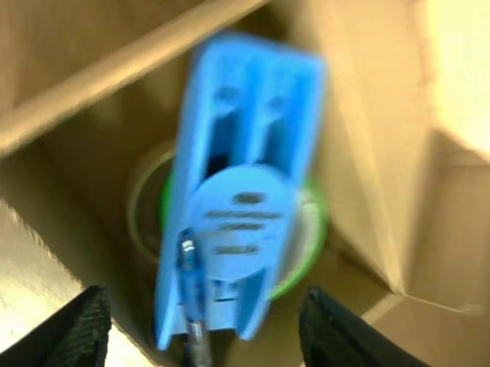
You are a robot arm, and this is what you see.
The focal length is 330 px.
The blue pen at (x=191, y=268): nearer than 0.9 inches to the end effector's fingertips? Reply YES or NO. NO
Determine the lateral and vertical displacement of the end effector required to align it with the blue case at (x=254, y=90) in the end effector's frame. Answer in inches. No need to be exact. right by 1 inch, up by 2 inches
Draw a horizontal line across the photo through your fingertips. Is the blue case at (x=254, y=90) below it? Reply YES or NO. NO
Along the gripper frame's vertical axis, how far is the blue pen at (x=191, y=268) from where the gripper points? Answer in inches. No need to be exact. down by 1 inch
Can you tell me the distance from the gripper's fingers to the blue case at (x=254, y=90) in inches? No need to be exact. 3 inches
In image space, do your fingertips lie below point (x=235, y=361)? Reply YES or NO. NO
